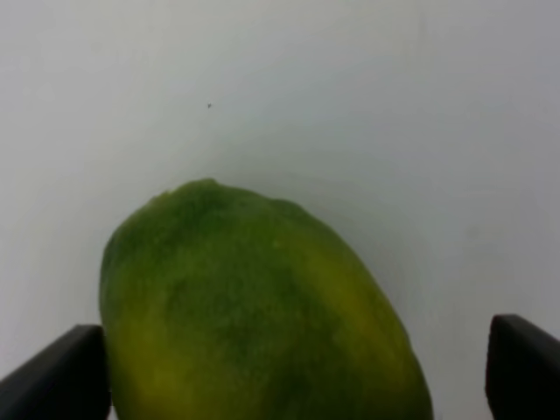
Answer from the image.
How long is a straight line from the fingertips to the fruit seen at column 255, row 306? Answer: 3.0 centimetres
